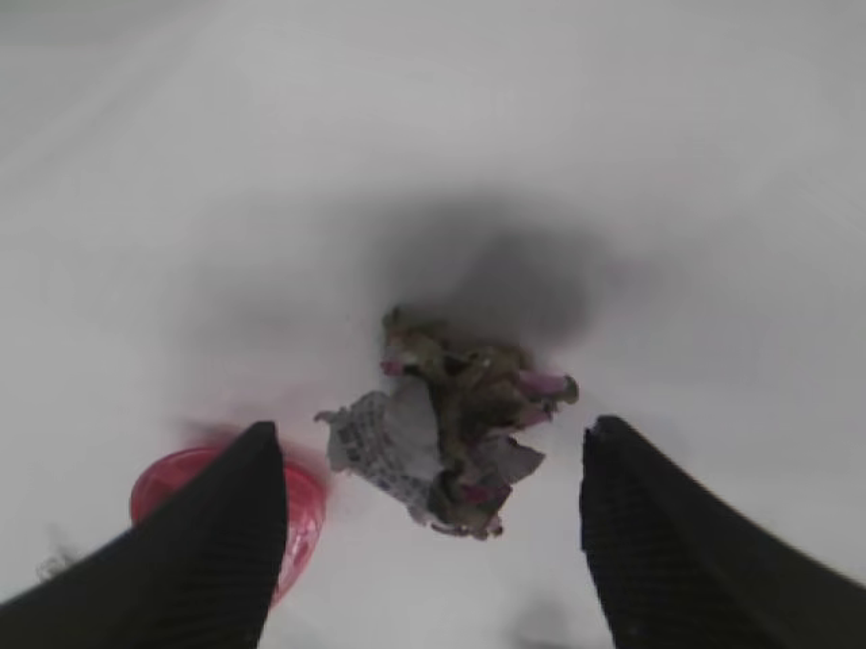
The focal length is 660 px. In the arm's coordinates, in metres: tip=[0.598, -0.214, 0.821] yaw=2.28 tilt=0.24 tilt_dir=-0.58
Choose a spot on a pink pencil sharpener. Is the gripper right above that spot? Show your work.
Pink pencil sharpener: pixel (305, 514)
Spot straight below the gripper: (429, 438)
Error right in the image: about -0.031 m
Error up in the image: about -0.038 m
Image right, in the arm's axes = (cos(yaw), sin(yaw)) = (cos(2.28), sin(2.28)) = (-0.651, 0.759)
Image up, in the arm's axes = (-sin(yaw), cos(yaw)) = (-0.759, -0.651)
Move = error right * image right + error up * image up = -0.031 * (-0.651, 0.759) + (-0.038) * (-0.759, -0.651) = (0.049, 0.001) m
Target = tip + move = (0.598, -0.214) + (0.049, 0.001) = (0.647, -0.213) m
Distance to move = sqrt(0.049^2 + 0.001^2) = 0.049 m
Lined up (within 0.02 m)? 0.049 >= 0.02, so no
